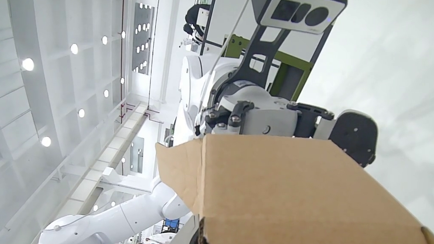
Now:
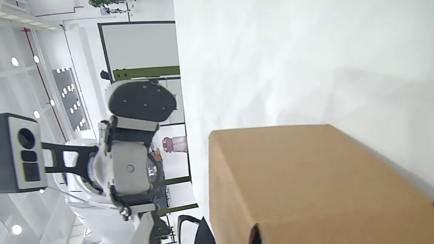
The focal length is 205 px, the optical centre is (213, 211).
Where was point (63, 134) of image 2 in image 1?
[121, 69]
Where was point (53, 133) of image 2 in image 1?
[113, 65]
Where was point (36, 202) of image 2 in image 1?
[73, 124]
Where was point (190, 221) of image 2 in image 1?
hidden
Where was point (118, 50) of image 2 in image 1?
[222, 12]
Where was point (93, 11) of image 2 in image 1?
out of view
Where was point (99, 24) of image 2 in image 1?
out of view
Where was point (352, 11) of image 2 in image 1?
out of view
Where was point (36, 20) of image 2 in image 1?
out of view
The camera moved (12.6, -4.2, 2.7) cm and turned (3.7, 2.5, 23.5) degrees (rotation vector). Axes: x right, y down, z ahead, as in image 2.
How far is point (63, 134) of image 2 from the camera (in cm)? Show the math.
Same point in image 1: (121, 69)
Lens distortion: too large to triangulate
Depth by eye ≈ 594.3 cm
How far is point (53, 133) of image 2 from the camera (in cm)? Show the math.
Same point in image 1: (113, 65)
Lens distortion: too large to triangulate
Depth by eye ≈ 563.5 cm
